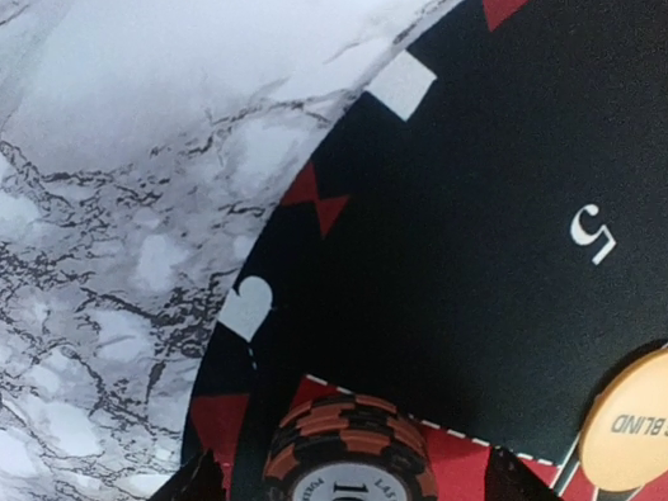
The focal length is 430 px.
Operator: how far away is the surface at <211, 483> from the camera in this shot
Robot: About 8.7 cm.
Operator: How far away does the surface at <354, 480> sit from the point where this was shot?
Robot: About 8.3 cm.
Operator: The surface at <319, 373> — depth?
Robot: About 9.6 cm.
